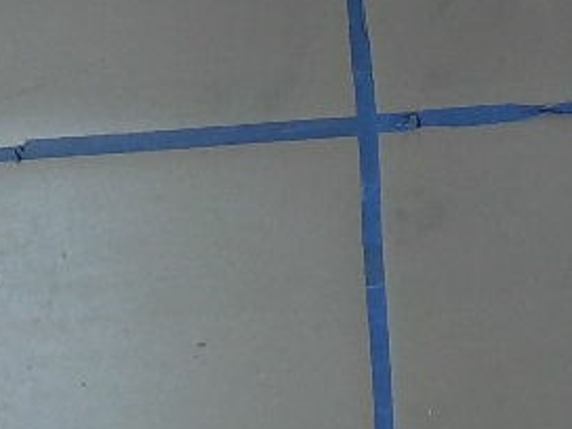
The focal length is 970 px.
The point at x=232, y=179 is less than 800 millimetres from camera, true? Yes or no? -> Yes
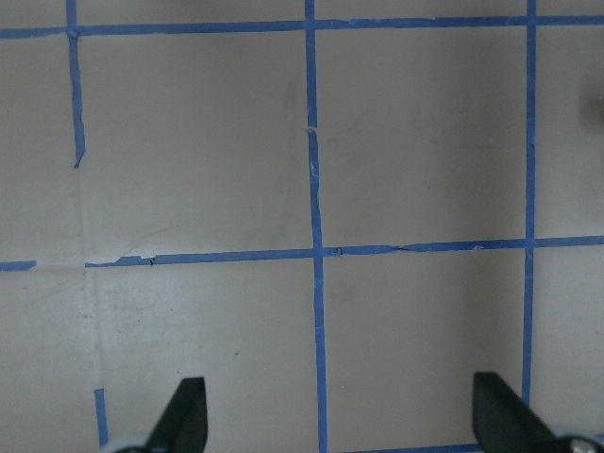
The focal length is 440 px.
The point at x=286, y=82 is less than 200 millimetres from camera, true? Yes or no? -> No
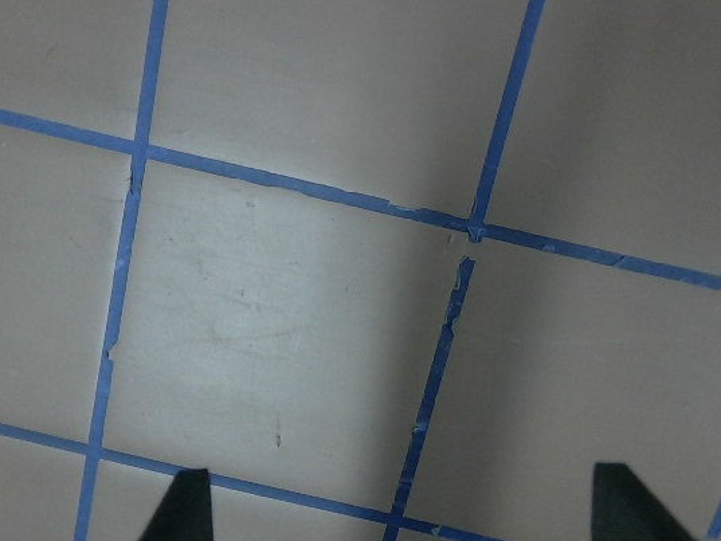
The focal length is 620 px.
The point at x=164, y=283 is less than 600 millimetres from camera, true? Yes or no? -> Yes
